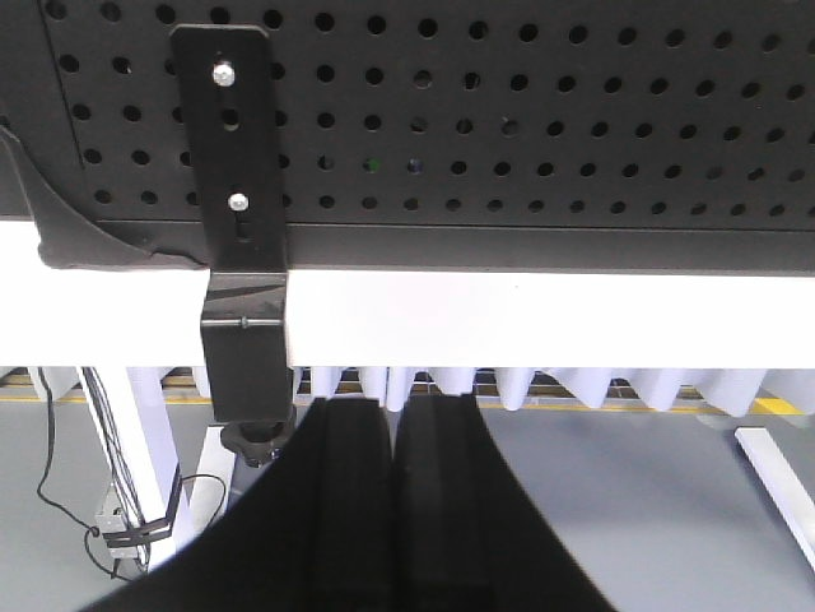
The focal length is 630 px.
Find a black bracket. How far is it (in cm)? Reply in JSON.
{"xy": [222, 60], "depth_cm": 20.5}
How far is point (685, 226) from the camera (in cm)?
25.7
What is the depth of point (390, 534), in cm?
7.5
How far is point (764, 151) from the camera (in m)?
0.24
